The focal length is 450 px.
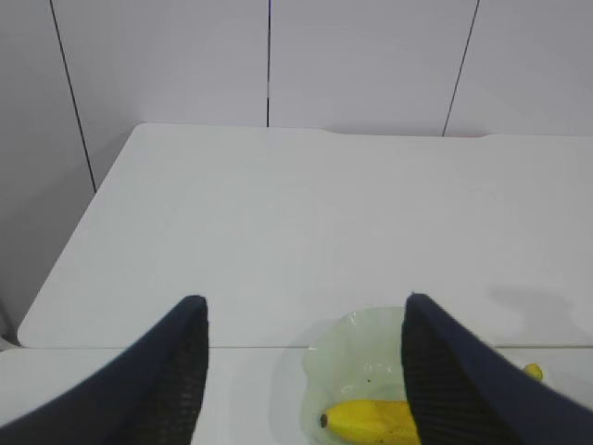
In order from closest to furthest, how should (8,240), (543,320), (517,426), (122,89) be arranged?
(517,426) < (543,320) < (122,89) < (8,240)

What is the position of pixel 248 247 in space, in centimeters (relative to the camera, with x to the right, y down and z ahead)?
(-6.9, 5.7, 65.0)

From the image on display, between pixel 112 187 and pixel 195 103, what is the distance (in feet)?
0.901

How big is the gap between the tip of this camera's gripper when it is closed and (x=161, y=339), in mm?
41

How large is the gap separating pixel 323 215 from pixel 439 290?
8.40 inches

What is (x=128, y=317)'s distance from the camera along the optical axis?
53.4 cm

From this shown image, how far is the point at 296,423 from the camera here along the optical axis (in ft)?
1.446

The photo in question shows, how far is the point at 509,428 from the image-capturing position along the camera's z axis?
2.53 inches

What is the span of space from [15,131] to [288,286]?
0.725 m

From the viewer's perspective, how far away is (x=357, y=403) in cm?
42.1

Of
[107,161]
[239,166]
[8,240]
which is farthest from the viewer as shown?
[8,240]

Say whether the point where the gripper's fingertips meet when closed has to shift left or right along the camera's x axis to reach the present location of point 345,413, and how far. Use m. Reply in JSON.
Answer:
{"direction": "right", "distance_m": 0.041}

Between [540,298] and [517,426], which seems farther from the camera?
[540,298]

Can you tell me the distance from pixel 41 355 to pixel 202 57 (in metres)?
0.603

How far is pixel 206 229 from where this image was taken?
67.8 centimetres

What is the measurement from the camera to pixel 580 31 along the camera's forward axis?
2.945 feet

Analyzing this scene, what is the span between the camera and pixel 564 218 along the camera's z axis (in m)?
0.763

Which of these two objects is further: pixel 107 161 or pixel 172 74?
pixel 107 161

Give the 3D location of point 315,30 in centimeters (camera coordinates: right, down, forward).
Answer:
(3.4, -33.4, 86.6)

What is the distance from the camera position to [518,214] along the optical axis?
763 millimetres

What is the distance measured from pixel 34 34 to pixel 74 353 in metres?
0.636

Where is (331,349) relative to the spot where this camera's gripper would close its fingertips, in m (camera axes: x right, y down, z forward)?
(0.032, 0.114, 0.347)

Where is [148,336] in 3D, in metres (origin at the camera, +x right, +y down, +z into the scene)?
(-0.031, 0.027, 0.095)

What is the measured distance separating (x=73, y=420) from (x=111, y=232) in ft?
2.097

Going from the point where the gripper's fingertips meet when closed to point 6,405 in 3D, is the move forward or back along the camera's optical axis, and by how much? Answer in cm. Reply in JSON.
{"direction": "forward", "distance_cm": 31.7}

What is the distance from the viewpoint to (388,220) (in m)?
0.727

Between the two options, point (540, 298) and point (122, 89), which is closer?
point (540, 298)
